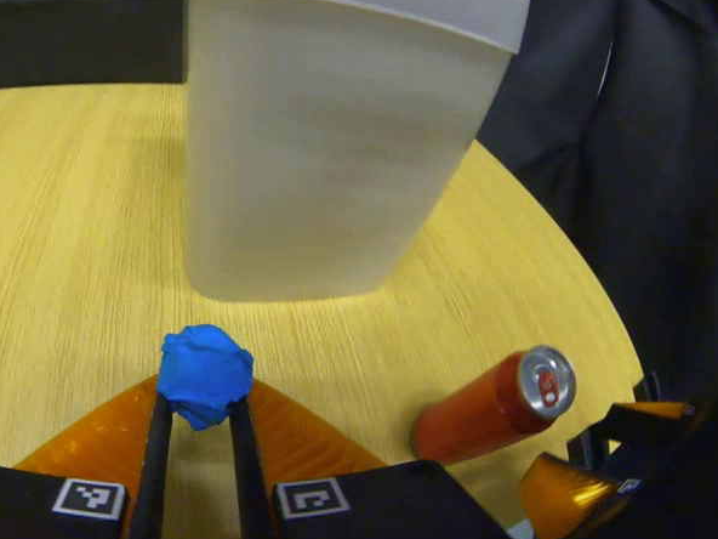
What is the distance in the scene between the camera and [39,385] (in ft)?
0.548

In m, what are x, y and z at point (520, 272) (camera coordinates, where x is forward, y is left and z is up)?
(0.417, -0.187, -0.009)

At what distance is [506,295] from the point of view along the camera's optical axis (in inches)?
14.96

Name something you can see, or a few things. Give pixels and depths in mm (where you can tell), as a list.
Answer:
- tall white bin (325, 132)
- red pop can (495, 406)
- blue crumpled paper ball (203, 373): 124 mm

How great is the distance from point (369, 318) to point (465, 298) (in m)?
0.107

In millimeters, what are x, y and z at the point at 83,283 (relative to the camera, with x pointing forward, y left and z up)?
(226, 193, -17)

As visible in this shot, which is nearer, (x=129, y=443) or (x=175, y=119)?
(x=129, y=443)

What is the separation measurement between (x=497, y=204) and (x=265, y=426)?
475 millimetres

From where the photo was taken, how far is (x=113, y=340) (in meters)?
0.209

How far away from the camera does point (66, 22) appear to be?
30.6 centimetres

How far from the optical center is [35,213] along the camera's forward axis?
245mm

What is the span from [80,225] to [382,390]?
0.282 meters

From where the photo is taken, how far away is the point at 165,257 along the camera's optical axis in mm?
270

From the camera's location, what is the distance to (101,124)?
0.358 meters

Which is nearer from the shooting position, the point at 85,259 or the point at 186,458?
the point at 186,458

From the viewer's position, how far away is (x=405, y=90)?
0.539 ft

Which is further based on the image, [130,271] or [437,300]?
[437,300]

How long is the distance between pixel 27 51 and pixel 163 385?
22.90 inches
